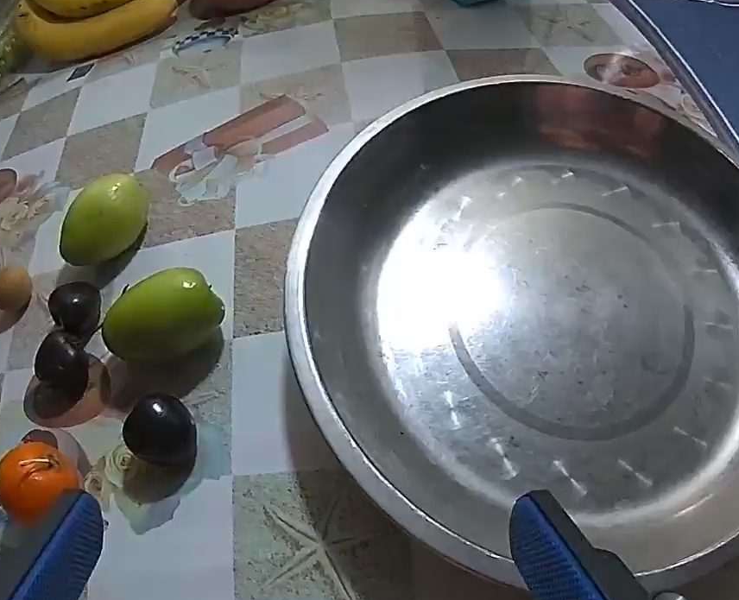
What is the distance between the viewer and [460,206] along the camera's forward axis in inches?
9.86

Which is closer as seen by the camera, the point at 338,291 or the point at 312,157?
the point at 338,291

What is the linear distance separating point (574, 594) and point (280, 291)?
18.7 centimetres

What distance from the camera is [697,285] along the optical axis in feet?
0.712

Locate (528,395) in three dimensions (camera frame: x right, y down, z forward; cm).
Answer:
(6.4, 3.7, 20.1)

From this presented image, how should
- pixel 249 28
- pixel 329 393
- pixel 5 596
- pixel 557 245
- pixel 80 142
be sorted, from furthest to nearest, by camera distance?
1. pixel 249 28
2. pixel 80 142
3. pixel 557 245
4. pixel 329 393
5. pixel 5 596

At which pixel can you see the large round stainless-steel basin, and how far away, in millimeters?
(555, 307), 219 millimeters

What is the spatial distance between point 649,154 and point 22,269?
34.3 cm

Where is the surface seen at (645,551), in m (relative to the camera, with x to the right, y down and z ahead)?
(0.096, 0.081, 0.147)

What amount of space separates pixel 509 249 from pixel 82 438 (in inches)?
8.42

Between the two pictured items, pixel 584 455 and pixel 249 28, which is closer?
pixel 584 455

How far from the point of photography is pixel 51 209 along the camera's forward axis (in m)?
0.290

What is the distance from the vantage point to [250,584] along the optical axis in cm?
17.2

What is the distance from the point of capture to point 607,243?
9.21 inches

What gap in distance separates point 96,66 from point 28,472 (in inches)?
13.80

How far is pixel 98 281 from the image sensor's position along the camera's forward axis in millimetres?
255

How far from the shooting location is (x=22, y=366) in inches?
9.19

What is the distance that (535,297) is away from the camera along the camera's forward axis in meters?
0.223
